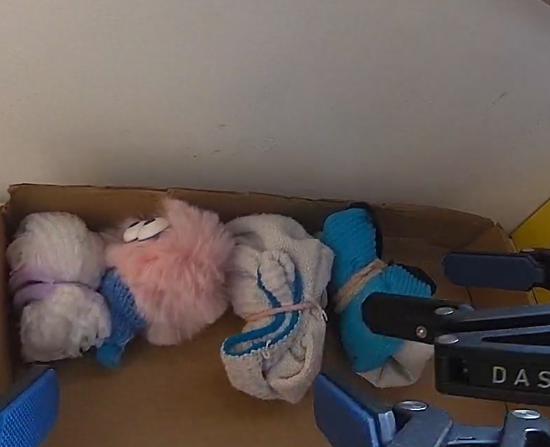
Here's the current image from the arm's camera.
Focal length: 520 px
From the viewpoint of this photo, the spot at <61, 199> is 0.215 m away.
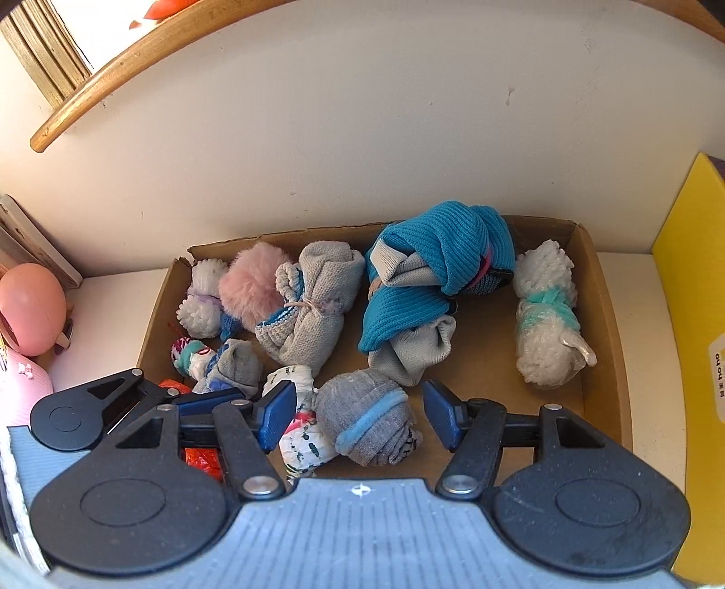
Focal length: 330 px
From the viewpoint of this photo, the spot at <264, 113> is 0.210 m away.
